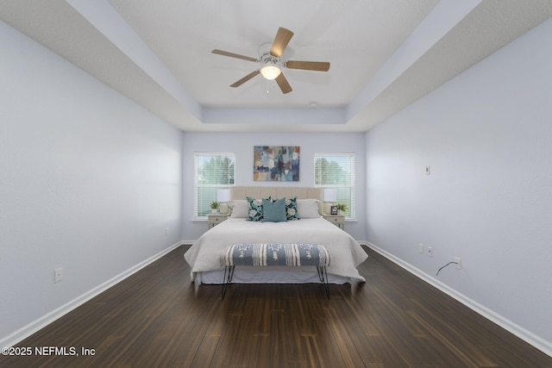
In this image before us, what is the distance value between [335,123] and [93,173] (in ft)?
12.6

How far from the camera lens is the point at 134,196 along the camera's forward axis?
3494 millimetres

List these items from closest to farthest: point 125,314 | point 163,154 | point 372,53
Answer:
point 125,314
point 372,53
point 163,154

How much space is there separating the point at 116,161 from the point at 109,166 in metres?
0.15

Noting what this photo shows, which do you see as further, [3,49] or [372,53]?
[372,53]

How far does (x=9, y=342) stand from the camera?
71.5 inches

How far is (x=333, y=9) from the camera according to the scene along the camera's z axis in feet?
6.85

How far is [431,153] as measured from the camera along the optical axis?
3117mm

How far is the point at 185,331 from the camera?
2020 millimetres

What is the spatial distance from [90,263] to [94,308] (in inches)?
19.2

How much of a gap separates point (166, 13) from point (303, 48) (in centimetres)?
136

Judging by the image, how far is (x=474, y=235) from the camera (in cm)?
244

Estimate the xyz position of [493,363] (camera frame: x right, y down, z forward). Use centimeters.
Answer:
(146, 121, 165)

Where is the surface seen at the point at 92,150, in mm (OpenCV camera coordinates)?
(-2013, -370, 2693)

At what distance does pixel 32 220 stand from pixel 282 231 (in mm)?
2403

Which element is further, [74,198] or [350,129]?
[350,129]

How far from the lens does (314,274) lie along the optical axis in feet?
10.1

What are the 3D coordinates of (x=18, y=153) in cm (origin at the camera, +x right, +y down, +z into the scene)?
(-204, -24, 194)

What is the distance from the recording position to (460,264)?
2613mm

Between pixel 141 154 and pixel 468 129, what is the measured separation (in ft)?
13.6

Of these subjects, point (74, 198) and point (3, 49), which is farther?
point (74, 198)

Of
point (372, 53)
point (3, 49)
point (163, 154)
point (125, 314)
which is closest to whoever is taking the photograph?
point (3, 49)

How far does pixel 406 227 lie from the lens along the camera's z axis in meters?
3.66
